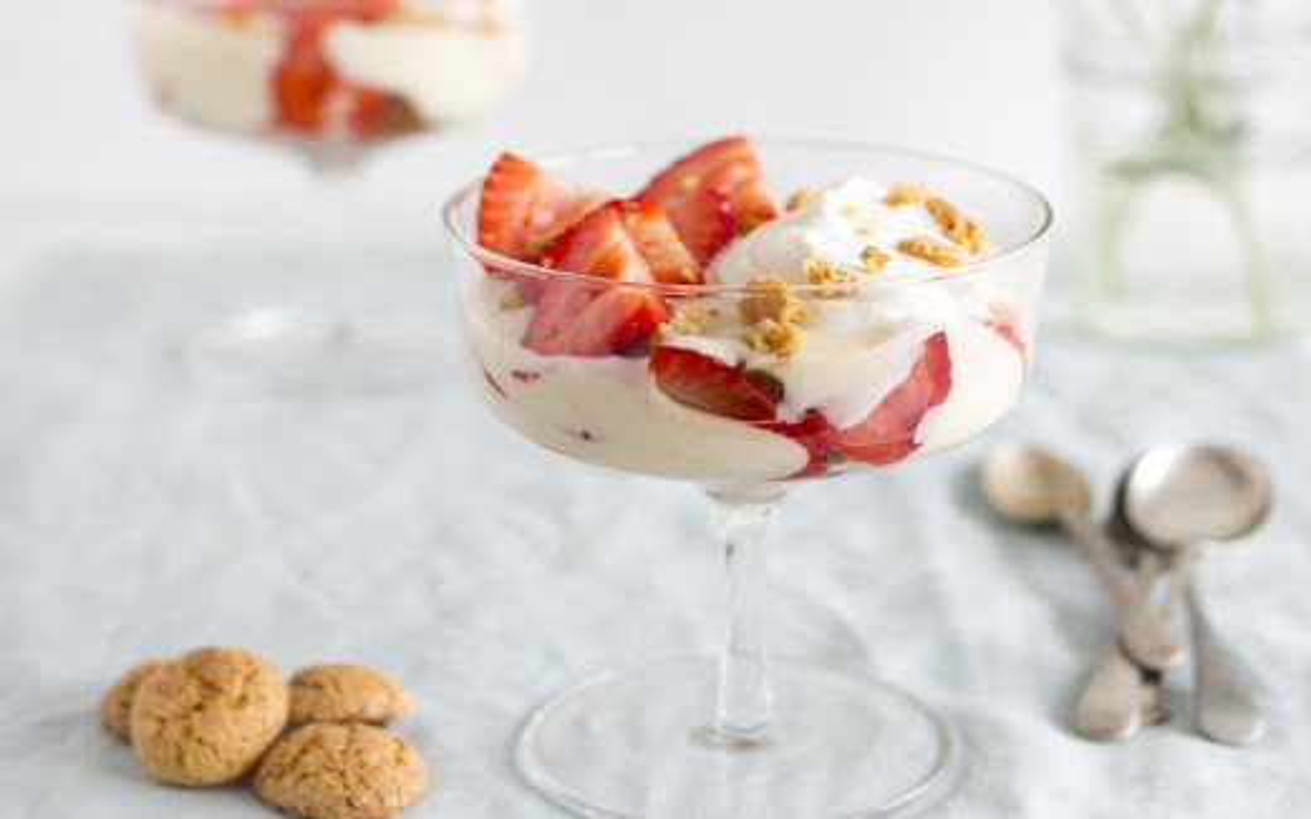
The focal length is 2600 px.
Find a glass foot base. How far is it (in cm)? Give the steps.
Location: (318, 351)
Edge pixels: (187, 354), (450, 351)
Span in the image = √((450 − 187)² + (354 − 351)²) = 263 px
Actual span ≈ 7.4 cm
Distance = focal length × actual span / span in the image = 2600 × 7.4 / 263 = 73.2 cm
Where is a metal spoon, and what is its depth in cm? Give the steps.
Location: (1188, 527)
Edge pixels: (1183, 444), (1229, 742)
Span in the image = √((1229 − 1183)² + (742 − 444)²) = 302 px
Actual span ≈ 6.5 cm
Distance = focal length × actual span / span in the image = 2600 × 6.5 / 302 = 56.0 cm
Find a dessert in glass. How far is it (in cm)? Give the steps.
Location: (747, 419)
Edge pixels: (727, 812), (757, 147)
Span in the image = √((757 − 727)² + (812 − 147)²) = 666 px
Actual span ≈ 11.3 cm
Distance = focal length × actual span / span in the image = 2600 × 11.3 / 666 = 44.1 cm
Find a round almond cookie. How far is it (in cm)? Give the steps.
Location: (207, 716)
Edge pixels: (137, 752), (283, 679)
Span in the image = √((283 − 137)² + (752 − 679)²) = 163 px
Actual span ≈ 2.9 cm
Distance = focal length × actual span / span in the image = 2600 × 2.9 / 163 = 46.3 cm
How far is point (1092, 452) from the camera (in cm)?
63.3
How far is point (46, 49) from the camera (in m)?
0.904
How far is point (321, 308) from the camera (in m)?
0.782
